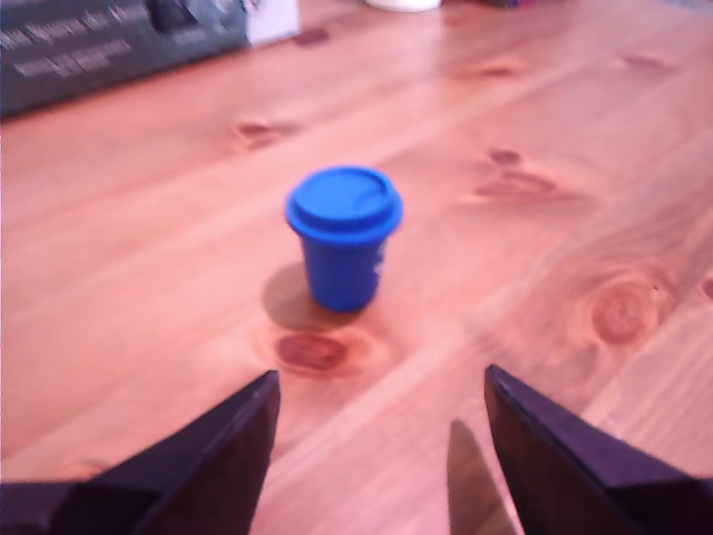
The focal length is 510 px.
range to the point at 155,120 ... 26 cm
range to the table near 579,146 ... 26 cm
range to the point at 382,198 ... 15 cm
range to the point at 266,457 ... 12 cm
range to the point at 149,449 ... 9 cm
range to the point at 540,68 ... 33 cm
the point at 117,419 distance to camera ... 14 cm
